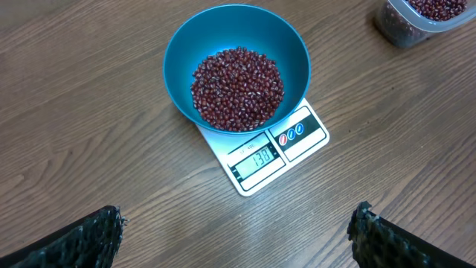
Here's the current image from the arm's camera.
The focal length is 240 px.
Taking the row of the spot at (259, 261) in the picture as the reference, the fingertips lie above it.
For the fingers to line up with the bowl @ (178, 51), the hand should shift 3 in left.
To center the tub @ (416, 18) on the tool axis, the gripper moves 10 in right and 3 in up.
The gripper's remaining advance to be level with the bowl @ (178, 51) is 10 in.
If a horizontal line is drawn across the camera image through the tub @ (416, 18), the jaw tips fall below it.
